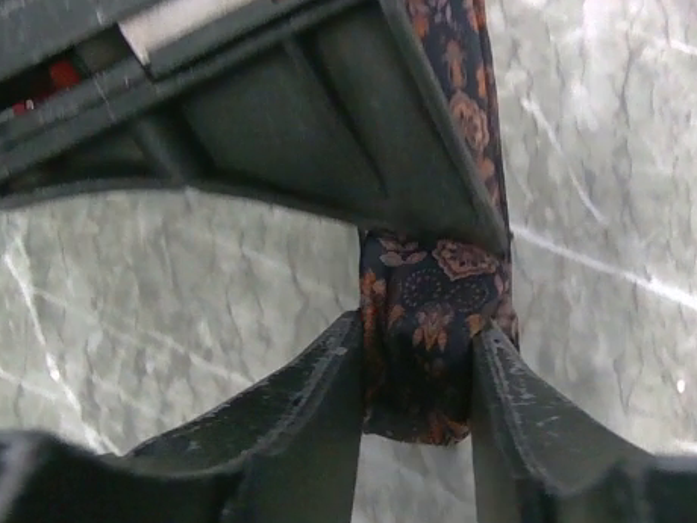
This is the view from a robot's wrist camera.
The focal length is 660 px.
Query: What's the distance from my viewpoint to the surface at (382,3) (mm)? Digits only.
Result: 132
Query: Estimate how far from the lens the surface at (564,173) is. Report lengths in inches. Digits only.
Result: 7.5
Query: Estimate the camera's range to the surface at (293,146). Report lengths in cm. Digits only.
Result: 16.1
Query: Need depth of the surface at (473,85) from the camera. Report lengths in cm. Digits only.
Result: 18.7
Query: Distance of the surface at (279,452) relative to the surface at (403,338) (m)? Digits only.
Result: 0.083
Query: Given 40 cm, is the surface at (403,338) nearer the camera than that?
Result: Yes.
